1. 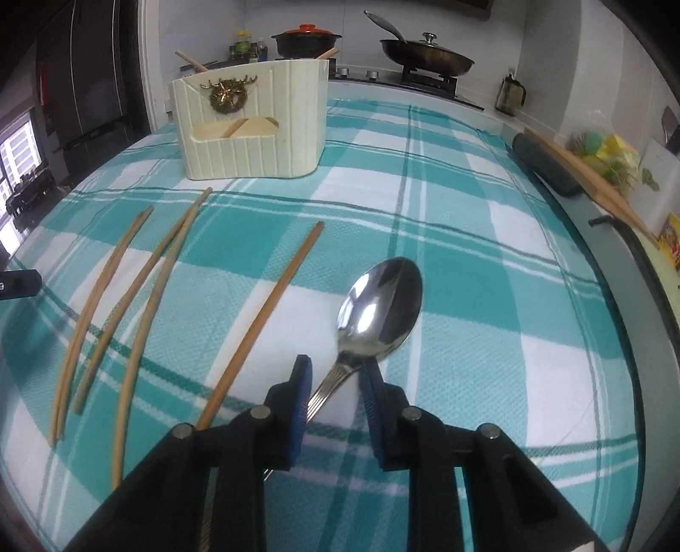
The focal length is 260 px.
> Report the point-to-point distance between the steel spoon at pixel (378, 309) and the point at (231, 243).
12 centimetres
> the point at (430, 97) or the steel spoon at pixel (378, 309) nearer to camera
The steel spoon at pixel (378, 309)
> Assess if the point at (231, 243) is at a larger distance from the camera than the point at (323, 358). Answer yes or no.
Yes
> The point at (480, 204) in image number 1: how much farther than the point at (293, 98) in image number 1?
6 centimetres
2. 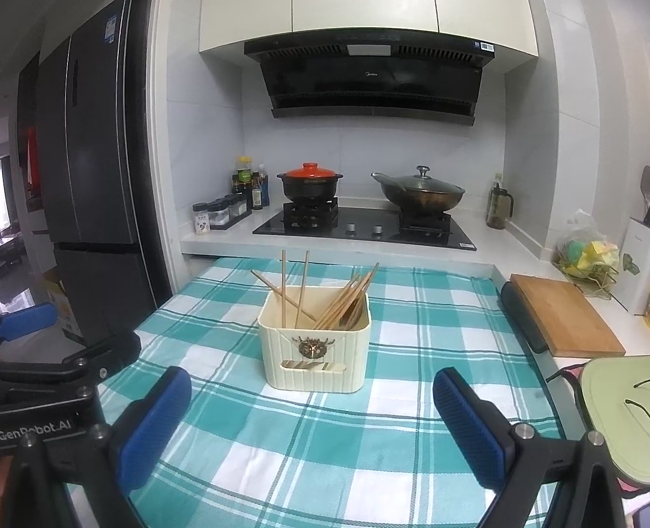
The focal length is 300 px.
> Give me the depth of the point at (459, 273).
78 centimetres
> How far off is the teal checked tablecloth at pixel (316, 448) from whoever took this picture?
33 centimetres
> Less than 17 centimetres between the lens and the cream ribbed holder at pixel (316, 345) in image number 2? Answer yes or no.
No
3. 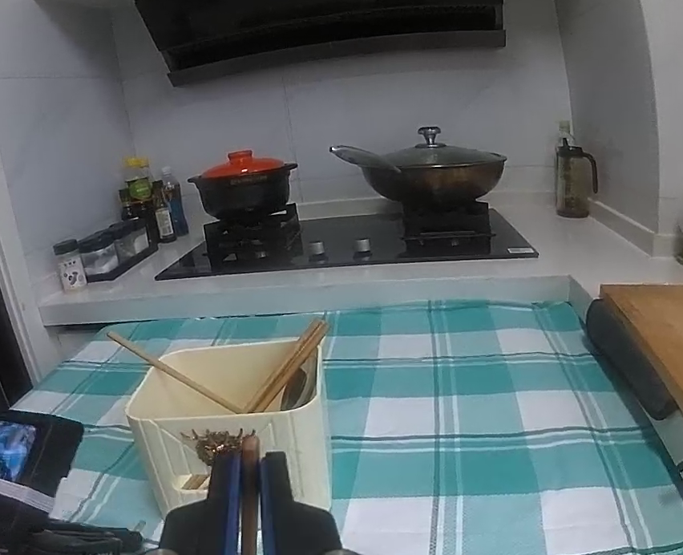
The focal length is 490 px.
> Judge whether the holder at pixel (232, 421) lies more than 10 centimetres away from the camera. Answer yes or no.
Yes
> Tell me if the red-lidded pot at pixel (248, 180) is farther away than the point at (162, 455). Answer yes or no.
Yes
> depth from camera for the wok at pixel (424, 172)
90 centimetres
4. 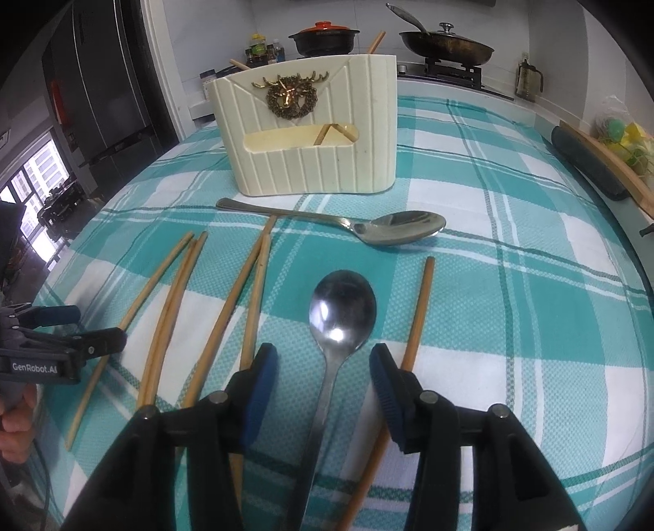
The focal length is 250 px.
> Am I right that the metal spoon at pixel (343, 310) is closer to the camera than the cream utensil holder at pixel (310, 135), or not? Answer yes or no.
Yes
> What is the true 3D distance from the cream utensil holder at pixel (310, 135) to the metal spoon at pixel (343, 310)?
14 centimetres
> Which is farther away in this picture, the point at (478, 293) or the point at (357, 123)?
The point at (357, 123)
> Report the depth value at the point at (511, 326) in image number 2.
57 centimetres
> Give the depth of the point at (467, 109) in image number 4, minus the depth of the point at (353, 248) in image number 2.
-45 centimetres
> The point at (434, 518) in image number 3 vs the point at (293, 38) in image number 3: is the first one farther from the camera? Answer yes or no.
No
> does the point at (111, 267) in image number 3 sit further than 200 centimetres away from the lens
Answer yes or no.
No
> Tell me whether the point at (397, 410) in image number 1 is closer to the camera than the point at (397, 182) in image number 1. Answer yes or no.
Yes
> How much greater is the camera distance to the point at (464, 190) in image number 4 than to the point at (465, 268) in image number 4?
5 centimetres
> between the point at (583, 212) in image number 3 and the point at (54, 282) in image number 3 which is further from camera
The point at (583, 212) in image number 3
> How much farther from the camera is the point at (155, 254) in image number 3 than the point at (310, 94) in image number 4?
102 centimetres
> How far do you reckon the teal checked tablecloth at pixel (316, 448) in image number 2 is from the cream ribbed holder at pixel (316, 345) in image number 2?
14 centimetres
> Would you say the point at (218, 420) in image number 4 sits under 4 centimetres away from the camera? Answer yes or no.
No
